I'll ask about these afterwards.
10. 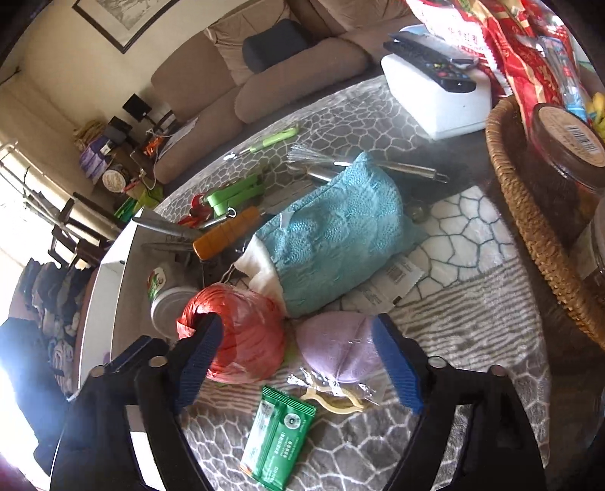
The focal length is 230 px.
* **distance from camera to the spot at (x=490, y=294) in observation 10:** 15.0 cm.
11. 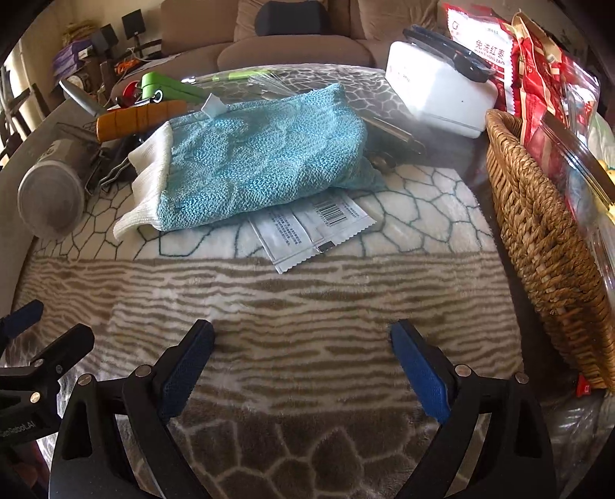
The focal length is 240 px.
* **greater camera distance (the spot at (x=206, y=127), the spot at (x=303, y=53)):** The spot at (x=303, y=53).
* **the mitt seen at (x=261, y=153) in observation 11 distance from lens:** 15.8 cm.
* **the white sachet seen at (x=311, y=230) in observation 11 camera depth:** 14.4 cm.
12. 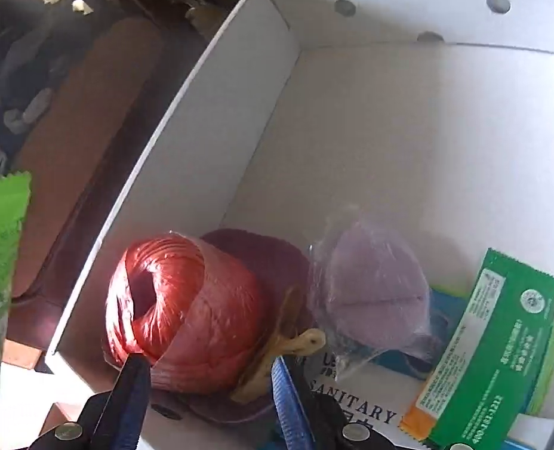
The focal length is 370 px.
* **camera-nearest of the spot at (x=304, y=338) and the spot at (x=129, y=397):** The spot at (x=129, y=397).
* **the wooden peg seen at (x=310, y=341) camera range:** 19.3 cm.
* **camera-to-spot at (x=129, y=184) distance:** 24.1 cm.
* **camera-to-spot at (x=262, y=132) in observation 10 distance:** 51.7 cm.
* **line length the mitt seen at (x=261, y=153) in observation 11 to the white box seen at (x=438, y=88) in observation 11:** 21.9 cm.
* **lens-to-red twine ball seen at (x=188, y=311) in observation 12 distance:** 18.2 cm.
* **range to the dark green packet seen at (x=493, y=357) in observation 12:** 16.6 cm.
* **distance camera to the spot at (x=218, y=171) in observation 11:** 15.1 cm.
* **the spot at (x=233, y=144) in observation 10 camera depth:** 98.2 cm.
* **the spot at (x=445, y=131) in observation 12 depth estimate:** 26.2 cm.
